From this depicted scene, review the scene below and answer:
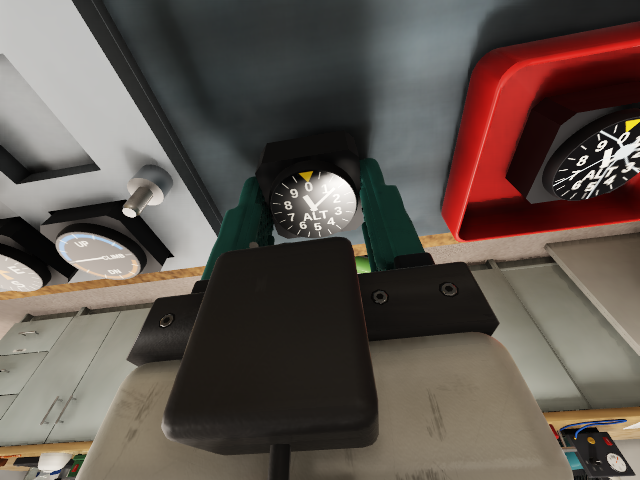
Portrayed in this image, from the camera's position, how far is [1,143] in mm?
147

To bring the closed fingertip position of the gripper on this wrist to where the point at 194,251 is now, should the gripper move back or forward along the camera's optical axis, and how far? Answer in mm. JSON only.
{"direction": "forward", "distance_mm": 41}

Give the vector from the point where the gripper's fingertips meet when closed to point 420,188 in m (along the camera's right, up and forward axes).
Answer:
(0.076, 0.006, 0.030)

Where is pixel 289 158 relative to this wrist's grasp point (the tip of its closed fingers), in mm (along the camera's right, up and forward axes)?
(-11, 10, -26)

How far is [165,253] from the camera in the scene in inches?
7.54

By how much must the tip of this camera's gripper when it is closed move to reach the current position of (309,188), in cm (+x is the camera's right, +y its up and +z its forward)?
(-0.1, -0.5, -2.2)

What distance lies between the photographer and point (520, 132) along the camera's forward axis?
154mm

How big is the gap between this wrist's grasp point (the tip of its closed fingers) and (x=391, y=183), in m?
0.061

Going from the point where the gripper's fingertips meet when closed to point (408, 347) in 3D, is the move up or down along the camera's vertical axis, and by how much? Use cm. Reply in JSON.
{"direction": "down", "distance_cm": 5.5}

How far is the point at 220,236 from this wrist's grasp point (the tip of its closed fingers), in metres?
0.065

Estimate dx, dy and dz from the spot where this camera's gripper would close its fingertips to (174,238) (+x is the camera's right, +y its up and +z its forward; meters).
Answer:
(-0.101, -0.030, 0.031)

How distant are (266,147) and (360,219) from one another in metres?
0.068

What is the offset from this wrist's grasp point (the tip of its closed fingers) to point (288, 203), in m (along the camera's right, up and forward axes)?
(-0.013, -0.011, -0.016)

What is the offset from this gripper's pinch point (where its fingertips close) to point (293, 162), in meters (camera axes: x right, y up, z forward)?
(-0.009, 0.008, -0.025)

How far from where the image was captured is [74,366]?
4.767 ft

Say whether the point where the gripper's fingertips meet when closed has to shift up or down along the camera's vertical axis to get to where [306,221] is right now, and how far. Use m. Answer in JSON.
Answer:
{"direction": "down", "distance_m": 0.020}

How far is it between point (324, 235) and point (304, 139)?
0.183 feet

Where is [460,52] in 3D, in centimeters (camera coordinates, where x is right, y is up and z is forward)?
(7.0, 9.4, 12.9)

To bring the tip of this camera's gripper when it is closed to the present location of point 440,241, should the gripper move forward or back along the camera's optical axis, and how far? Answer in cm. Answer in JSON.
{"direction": "forward", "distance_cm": 8.2}

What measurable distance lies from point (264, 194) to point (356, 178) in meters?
0.051
